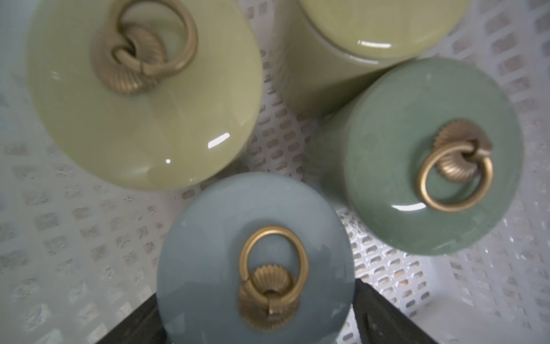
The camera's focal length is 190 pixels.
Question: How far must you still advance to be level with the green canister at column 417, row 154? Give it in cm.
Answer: 1.0 cm

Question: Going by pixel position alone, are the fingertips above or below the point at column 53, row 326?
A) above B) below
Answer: A

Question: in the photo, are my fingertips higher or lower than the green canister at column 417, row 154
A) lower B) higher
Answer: A

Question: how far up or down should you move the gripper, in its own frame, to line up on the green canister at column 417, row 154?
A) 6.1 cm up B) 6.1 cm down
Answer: A

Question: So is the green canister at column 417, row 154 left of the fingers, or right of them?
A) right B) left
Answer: A

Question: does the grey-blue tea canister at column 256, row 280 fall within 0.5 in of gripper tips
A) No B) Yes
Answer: A

